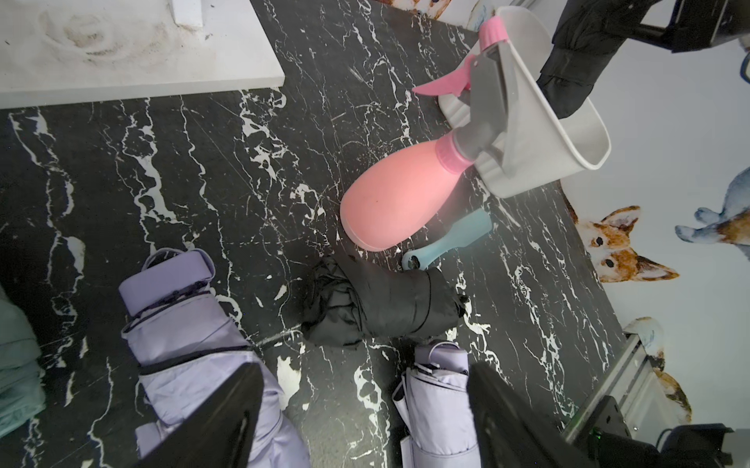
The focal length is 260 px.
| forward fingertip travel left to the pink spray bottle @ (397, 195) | 0.152 m. |
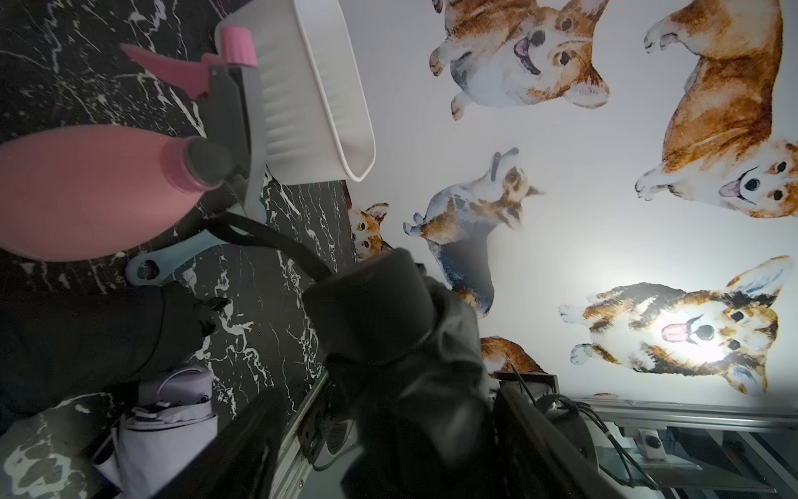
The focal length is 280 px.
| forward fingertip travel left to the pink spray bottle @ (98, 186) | 0.087 m. |
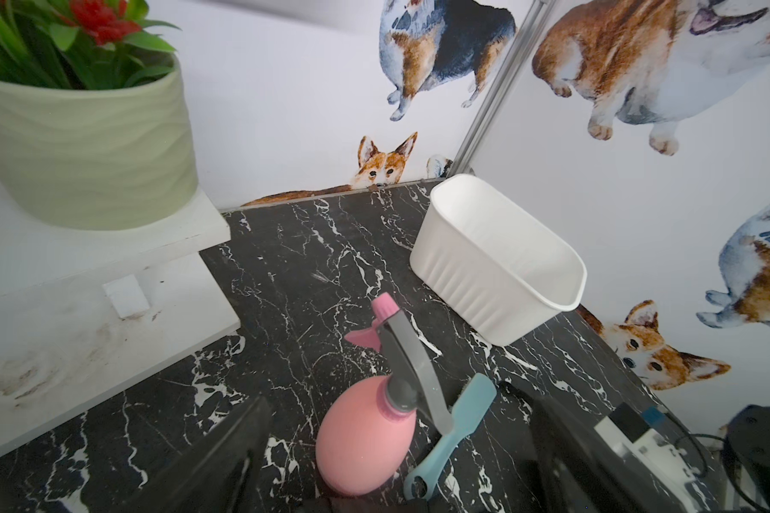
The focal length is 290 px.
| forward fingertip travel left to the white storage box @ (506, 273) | 0.246 m. |
